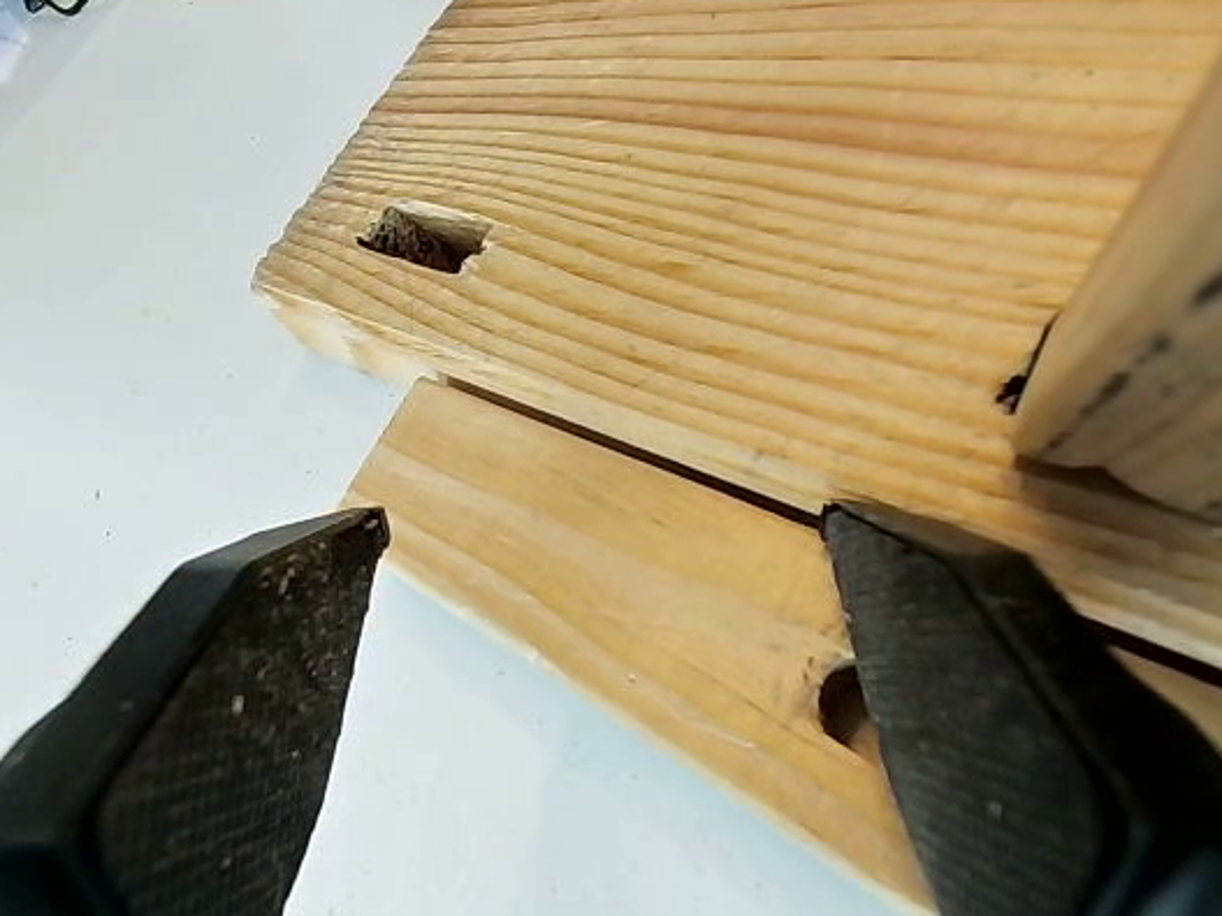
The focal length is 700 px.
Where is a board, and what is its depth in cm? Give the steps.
Location: (673, 597)
Edges: (624, 715), (758, 508)
Span in the image = √((758 − 624)² + (715 − 508)²) = 247 px
Real span ≈ 3.6 cm
Depth = focal length × real span / span in the image = 700 × 3.6 / 247 = 10.2 cm
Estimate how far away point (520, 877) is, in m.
0.115
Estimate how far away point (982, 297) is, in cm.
9.8
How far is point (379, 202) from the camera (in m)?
0.174
